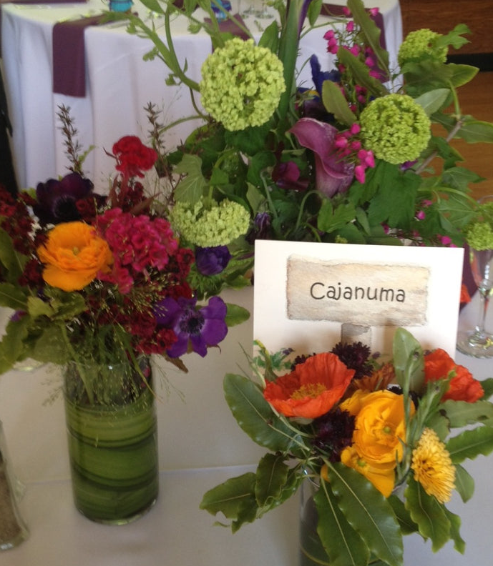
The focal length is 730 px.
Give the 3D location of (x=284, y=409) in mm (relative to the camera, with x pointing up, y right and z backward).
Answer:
(-91, 27, -525)

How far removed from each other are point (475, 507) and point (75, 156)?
0.52 meters

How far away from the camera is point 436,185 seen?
0.67 meters

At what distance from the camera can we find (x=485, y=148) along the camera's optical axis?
388 cm

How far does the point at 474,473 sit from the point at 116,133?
6.24ft

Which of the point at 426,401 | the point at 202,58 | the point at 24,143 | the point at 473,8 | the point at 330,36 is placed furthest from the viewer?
the point at 473,8

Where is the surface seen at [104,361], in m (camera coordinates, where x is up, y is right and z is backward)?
(-0.07, -0.12, -0.61)

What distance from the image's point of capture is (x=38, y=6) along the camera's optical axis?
8.25 feet

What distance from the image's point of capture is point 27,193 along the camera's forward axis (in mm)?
626

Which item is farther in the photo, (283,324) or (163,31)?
(163,31)

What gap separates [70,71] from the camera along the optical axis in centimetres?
234

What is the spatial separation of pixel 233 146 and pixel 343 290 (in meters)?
0.16

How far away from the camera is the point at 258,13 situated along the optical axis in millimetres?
2474

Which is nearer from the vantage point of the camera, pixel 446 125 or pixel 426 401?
pixel 426 401

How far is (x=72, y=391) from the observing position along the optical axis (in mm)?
646

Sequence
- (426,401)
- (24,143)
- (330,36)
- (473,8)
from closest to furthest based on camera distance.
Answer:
(426,401)
(330,36)
(24,143)
(473,8)

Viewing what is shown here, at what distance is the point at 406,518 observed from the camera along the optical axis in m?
0.55

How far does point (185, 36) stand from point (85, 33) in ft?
1.05

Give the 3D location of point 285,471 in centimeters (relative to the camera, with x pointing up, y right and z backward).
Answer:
(-14, 3, -55)

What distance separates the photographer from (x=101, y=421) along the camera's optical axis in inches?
25.6

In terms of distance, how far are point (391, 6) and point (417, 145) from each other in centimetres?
214

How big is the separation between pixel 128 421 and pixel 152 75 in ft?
6.02

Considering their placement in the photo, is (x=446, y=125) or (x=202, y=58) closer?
(x=446, y=125)
